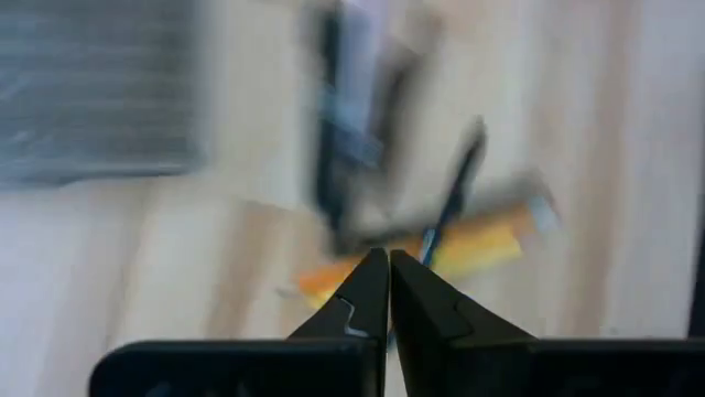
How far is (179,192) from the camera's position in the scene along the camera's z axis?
215 millimetres

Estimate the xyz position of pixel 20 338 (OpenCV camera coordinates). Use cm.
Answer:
(-19.3, 7.8, 20.4)

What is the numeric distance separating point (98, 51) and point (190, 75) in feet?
0.178

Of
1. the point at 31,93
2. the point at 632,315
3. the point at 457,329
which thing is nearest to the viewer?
the point at 457,329

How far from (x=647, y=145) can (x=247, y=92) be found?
0.274 metres

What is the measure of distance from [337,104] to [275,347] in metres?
0.206

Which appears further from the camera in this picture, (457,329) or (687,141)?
(687,141)

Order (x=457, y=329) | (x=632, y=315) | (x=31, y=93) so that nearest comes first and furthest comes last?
(x=457, y=329) → (x=31, y=93) → (x=632, y=315)

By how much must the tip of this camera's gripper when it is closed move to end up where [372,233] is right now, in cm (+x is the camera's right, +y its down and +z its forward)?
(0.1, 0.0, 11.5)

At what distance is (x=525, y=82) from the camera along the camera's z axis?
0.789ft

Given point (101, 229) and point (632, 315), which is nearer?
point (101, 229)

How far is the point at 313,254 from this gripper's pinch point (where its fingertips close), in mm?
118

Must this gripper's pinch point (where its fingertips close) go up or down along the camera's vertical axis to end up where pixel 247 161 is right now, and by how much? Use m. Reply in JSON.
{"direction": "up", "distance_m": 0.044}

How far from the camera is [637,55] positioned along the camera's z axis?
24.9 centimetres

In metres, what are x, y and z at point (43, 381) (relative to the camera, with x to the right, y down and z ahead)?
(-0.180, 0.103, 0.204)

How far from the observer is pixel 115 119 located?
210mm

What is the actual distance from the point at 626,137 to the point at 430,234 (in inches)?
6.15

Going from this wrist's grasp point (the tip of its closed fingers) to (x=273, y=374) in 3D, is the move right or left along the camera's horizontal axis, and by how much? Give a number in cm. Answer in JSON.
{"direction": "left", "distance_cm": 1.8}

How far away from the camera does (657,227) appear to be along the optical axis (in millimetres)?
245

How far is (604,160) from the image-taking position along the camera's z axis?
0.243m

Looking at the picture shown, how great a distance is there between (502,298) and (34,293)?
28.4 centimetres

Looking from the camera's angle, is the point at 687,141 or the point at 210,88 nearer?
the point at 210,88

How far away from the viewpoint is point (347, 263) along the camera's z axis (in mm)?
223

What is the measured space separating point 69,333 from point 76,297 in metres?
0.021

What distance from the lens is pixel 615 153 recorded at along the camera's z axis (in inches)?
9.61

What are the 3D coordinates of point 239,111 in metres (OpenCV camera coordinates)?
(-0.072, -0.056, 0.221)

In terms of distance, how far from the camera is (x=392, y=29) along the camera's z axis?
0.764ft
